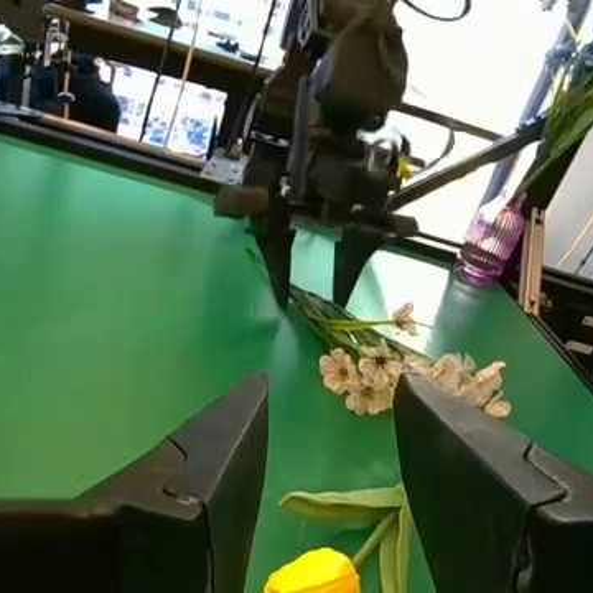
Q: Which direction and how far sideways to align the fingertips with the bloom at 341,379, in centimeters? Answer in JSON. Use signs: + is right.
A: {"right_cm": 3.2}
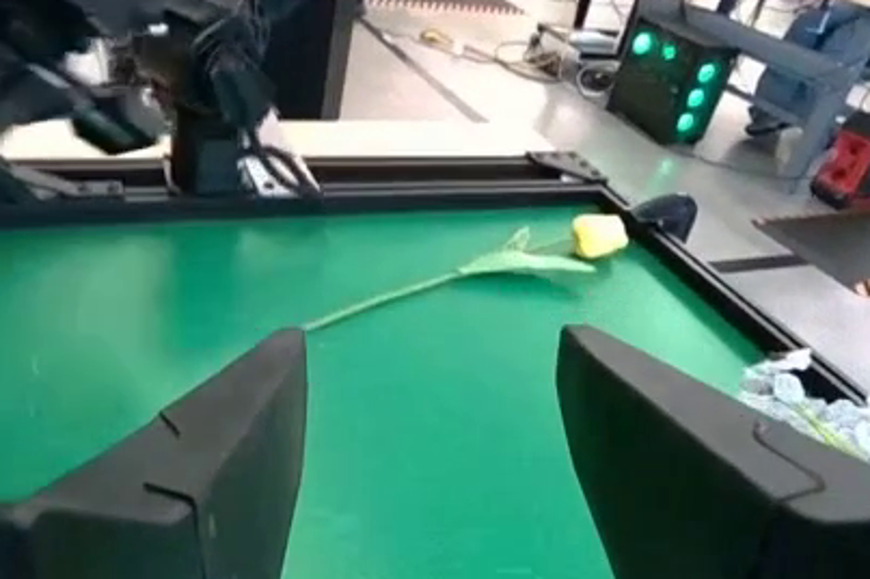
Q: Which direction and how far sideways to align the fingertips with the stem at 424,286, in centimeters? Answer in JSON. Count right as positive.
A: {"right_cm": 3.8}
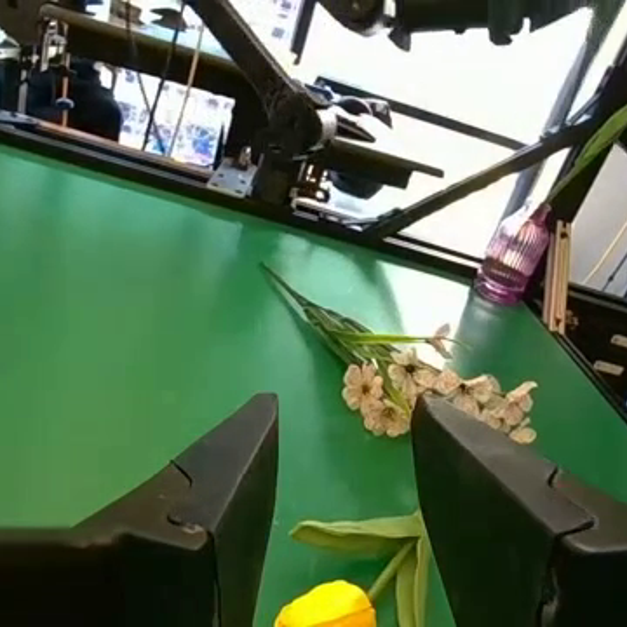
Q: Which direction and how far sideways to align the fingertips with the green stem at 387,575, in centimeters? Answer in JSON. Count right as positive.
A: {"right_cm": 3.5}
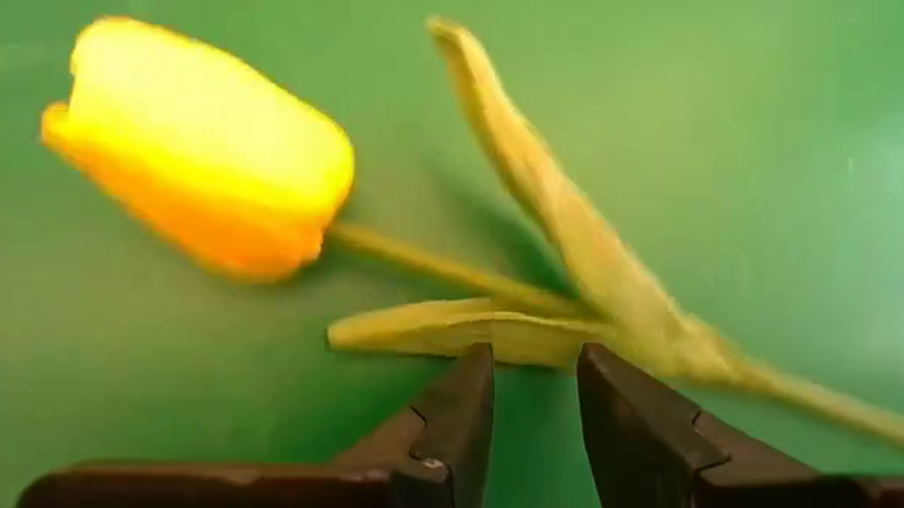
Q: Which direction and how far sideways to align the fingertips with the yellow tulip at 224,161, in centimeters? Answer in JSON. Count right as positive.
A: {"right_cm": -4.7}
